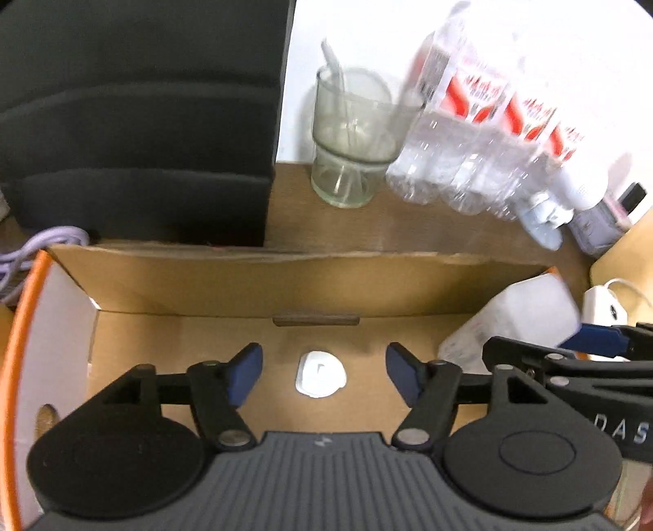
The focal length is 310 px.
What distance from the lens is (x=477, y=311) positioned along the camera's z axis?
227 mm

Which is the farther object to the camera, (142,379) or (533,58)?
(533,58)

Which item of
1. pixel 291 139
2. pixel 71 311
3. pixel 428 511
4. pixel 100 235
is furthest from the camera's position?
pixel 291 139

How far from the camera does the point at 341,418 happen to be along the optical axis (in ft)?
0.549

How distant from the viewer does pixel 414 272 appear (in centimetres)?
16.9

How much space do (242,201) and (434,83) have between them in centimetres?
17.1

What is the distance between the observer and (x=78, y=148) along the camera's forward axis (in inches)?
5.54

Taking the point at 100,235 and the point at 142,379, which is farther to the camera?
the point at 100,235

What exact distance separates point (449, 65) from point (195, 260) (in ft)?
0.712

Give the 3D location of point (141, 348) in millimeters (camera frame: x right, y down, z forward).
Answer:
(-117, 47, 164)

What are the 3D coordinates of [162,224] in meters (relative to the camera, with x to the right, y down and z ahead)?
(-0.122, -0.036, 0.203)

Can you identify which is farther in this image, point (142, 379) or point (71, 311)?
point (71, 311)

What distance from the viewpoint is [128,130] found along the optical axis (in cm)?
13.9

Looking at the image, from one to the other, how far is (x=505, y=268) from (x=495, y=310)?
1.86 inches

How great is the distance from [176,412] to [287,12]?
0.700 feet

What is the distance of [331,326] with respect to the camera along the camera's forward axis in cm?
19.9

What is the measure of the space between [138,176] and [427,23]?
252mm

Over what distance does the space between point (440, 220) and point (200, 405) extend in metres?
0.280

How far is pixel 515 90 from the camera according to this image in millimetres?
181

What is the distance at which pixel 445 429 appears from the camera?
0.205 feet

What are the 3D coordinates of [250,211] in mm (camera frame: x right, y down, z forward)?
(-51, -42, 201)

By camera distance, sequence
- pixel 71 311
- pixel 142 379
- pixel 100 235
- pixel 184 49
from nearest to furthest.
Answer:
pixel 142 379, pixel 184 49, pixel 71 311, pixel 100 235

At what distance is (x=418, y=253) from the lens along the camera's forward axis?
15.7 cm
